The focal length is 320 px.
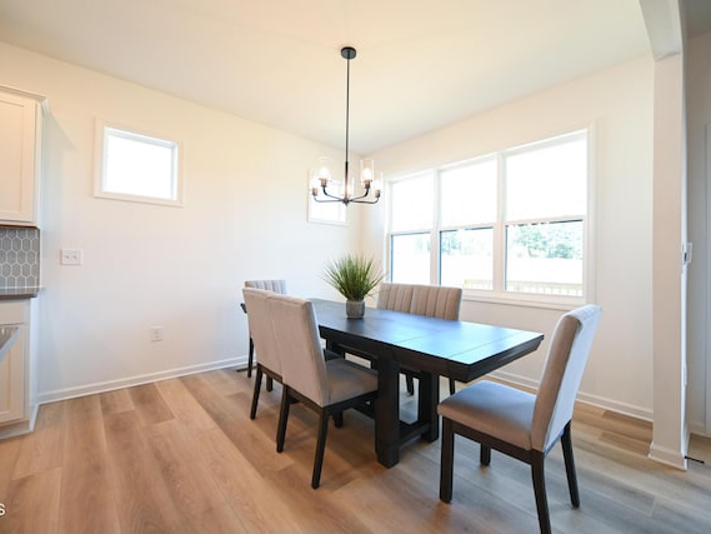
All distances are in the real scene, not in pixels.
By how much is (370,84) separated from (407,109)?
2.04ft

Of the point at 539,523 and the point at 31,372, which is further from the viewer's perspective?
the point at 31,372

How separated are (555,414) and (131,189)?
148 inches

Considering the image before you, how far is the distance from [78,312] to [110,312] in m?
0.22

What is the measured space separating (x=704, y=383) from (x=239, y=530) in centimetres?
311

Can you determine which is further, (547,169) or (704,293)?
(547,169)

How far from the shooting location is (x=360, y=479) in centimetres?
176

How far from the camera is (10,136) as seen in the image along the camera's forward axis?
2285mm

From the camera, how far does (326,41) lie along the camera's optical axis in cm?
240

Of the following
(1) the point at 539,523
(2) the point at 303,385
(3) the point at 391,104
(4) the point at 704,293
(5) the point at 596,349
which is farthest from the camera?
(3) the point at 391,104

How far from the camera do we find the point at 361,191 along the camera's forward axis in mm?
4883

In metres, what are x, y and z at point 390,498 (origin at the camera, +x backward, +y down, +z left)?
(-1.62, 1.18, -0.18)

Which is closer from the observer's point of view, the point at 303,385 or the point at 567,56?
the point at 303,385

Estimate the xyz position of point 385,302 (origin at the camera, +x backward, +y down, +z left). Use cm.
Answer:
(-311, 34, -30)

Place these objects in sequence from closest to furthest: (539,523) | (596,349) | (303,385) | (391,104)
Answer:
(539,523), (303,385), (596,349), (391,104)

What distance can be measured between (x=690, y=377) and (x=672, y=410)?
26.4 inches

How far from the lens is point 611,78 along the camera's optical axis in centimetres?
258

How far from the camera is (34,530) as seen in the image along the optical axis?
4.69 ft

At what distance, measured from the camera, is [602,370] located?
103 inches

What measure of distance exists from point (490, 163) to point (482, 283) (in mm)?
1327

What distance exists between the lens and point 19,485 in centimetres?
170

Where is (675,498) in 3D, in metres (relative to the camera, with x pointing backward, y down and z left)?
(-1.59, 1.18, -1.63)

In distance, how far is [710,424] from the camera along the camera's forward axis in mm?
2166
